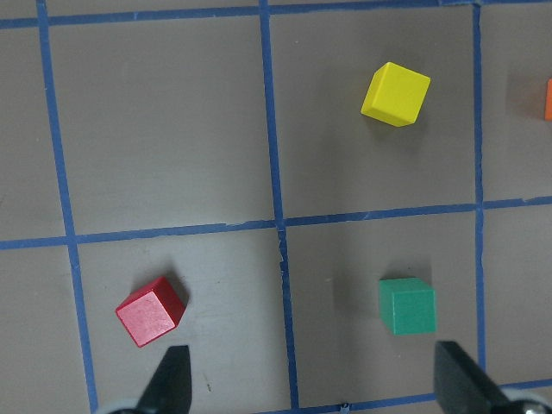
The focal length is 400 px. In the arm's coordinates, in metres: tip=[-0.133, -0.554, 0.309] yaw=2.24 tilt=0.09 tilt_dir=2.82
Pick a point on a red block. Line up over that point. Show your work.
Red block: at (152, 310)
Spot straight below the gripper: (271, 240)
Offset right in the image ≈ -0.129 m
Offset up in the image ≈ -0.062 m
Image right, in the arm's axes = (cos(yaw), sin(yaw)) = (cos(2.24), sin(2.24)) = (-0.620, 0.784)
Image up, in the arm's axes = (-sin(yaw), cos(yaw)) = (-0.784, -0.620)
Move = offset right × image right + offset up × image up = -0.129 × (-0.620, 0.784) + (-0.062) × (-0.784, -0.620) = (0.129, -0.063) m
Goal = tip + move = (-0.133, -0.554) + (0.129, -0.063) = (-0.004, -0.617) m
Length of the move = √(0.129² + (-0.063)²) = 0.144 m
Lined up to begin with (within 0.02 m)? 0.144 ≥ 0.02, so no
